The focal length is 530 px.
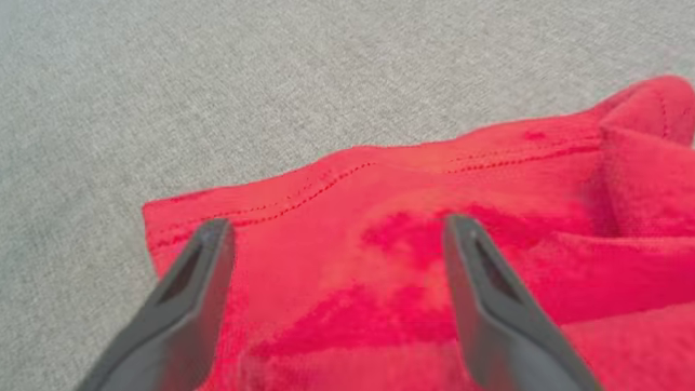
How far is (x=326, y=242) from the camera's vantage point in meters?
0.167

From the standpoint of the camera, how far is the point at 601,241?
0.137m

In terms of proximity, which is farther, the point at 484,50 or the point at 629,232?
the point at 484,50

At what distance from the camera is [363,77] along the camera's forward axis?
0.768 ft

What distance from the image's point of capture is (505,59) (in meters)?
0.232

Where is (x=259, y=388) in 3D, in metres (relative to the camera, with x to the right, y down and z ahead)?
(-0.022, 0.049, 0.135)

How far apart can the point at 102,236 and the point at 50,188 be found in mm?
44

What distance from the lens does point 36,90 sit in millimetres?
270

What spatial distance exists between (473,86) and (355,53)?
5.8cm

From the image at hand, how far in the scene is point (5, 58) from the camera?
296 millimetres

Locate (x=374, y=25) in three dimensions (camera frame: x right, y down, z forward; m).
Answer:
(0.013, -0.083, 0.260)

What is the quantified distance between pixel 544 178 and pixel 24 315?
7.41 inches

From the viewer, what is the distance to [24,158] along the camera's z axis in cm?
23.8

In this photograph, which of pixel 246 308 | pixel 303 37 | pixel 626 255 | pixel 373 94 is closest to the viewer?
pixel 626 255

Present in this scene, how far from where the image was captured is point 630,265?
0.432 feet

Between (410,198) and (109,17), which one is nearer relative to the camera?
(410,198)

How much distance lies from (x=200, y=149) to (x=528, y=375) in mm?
174

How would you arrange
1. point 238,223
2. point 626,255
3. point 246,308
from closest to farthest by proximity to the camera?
point 626,255, point 246,308, point 238,223

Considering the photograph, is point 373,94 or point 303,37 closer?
point 373,94

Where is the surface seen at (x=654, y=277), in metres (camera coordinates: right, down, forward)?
(0.072, 0.019, 0.130)

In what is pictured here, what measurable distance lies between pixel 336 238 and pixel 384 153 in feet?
0.148

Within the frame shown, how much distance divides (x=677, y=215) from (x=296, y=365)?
104mm

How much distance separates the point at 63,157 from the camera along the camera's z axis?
0.761ft
